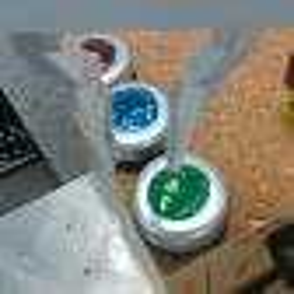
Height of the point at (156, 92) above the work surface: 4 cm
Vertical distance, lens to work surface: 26 cm
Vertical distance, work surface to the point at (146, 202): 4 cm
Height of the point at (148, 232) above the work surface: 3 cm
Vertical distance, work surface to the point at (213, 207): 3 cm
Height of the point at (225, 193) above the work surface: 3 cm
